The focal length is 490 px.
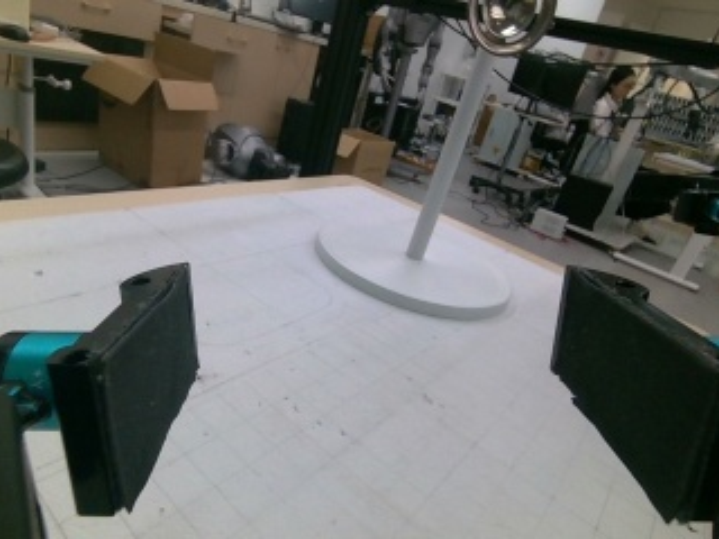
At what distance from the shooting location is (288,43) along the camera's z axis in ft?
9.88

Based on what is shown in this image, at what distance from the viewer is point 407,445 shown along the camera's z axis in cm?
27.8

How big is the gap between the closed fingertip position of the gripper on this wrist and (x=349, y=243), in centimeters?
39.4

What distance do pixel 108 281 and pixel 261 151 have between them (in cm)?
220.1

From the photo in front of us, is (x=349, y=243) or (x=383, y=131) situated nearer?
(x=349, y=243)

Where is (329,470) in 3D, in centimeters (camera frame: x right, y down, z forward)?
(-1.6, 10.1, 24.5)

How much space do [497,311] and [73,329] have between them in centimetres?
35.3

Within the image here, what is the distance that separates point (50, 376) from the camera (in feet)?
0.20

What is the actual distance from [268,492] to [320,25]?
371.6cm

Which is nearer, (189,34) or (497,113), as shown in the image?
(189,34)

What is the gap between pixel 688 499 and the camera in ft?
0.22

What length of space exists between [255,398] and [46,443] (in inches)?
4.15

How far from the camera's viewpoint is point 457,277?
0.50 metres

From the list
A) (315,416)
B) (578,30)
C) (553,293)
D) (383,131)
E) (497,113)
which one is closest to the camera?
(315,416)

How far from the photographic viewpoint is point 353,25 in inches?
53.72

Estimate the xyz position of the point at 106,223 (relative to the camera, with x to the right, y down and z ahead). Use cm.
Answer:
(-23.1, -4.2, 42.8)

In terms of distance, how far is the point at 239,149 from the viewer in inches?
94.92

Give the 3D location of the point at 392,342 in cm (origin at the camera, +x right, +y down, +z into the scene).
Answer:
(2.4, 5.5, 37.3)

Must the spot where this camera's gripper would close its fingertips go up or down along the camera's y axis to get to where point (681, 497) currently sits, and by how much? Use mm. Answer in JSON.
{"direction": "down", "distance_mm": 25}

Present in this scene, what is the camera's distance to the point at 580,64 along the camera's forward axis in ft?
11.10

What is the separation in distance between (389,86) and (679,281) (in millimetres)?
2232

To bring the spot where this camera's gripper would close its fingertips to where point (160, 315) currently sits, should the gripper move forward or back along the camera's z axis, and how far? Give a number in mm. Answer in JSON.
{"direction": "back", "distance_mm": 35}

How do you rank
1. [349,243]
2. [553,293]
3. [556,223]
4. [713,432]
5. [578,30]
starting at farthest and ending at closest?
1. [556,223]
2. [578,30]
3. [553,293]
4. [349,243]
5. [713,432]

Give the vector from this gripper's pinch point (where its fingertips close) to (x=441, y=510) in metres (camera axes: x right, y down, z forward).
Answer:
(0.037, 0.113, 0.129)

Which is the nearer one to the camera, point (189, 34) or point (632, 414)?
point (632, 414)

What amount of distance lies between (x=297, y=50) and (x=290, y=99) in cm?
31.6

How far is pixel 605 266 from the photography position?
2.91 metres
